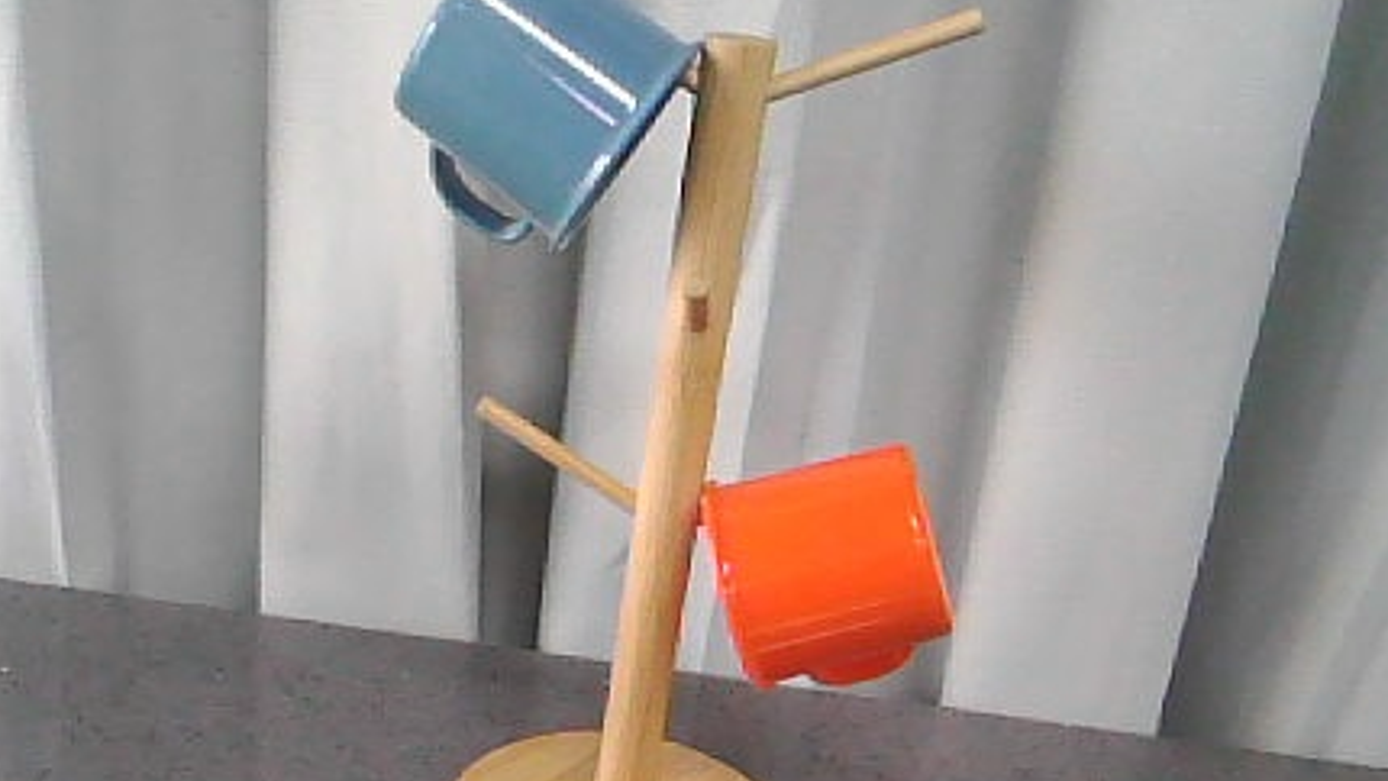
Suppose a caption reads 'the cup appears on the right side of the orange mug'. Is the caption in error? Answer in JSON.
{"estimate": "yes"}

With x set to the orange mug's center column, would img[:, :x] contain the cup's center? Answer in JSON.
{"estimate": "yes"}

